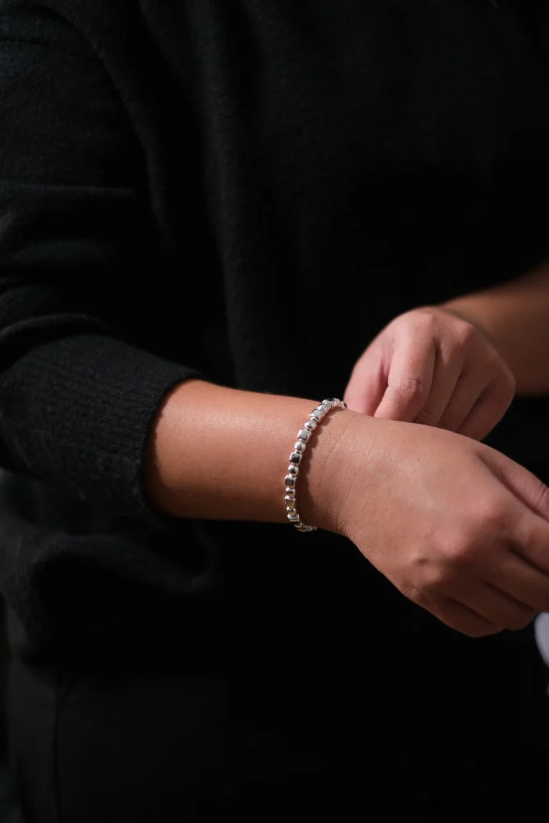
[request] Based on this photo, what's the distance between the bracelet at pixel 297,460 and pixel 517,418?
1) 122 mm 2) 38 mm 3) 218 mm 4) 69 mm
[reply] 3
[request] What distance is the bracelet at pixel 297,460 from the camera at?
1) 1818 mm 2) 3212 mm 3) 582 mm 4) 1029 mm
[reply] 3
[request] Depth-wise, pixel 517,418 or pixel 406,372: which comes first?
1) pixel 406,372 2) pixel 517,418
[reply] 1
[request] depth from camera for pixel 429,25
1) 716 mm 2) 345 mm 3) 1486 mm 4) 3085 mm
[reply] 1
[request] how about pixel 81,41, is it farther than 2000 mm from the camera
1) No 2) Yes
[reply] 1
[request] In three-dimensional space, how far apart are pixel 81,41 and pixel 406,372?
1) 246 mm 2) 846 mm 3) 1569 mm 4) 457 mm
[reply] 1
